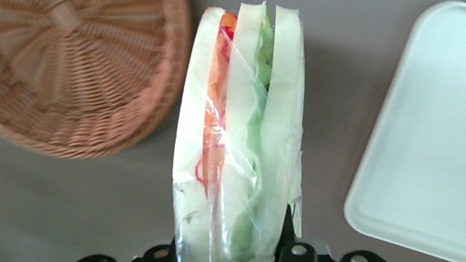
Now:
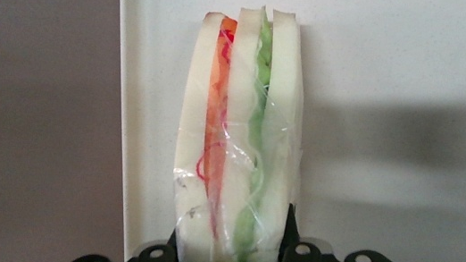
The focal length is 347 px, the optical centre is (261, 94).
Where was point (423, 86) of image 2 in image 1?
out of view
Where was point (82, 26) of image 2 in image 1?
[356, 63]
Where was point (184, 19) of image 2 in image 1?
[429, 78]
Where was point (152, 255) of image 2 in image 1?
on the gripper
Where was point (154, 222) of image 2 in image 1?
[365, 182]
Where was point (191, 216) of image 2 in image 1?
moved
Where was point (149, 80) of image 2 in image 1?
[394, 106]
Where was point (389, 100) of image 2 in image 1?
out of view
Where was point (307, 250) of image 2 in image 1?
on the gripper
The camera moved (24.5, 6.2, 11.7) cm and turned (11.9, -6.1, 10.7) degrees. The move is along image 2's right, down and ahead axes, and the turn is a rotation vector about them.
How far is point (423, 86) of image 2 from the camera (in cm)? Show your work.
Same point in image 1: out of view, so can't triangulate
Depth by eye ≈ 17.8 cm
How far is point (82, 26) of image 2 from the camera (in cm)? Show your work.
Same point in image 1: (356, 63)
Lens distortion: small
Corrected for the turn = (356, 63) rotated by (-11.9, 6.1, -10.7) degrees = (396, 114)
Disparity in x = 396 − 82 = 314 px
Pixels from centre = 396 − 261 = 135 px
Depth = (focal length × move right − pixels from centre × move ahead) / disparity = (347 × 24.5 − 135 × 11.7) / 314 = (8501.5 − 1579.5) / 314 = 6922 / 314 = 22.0 cm
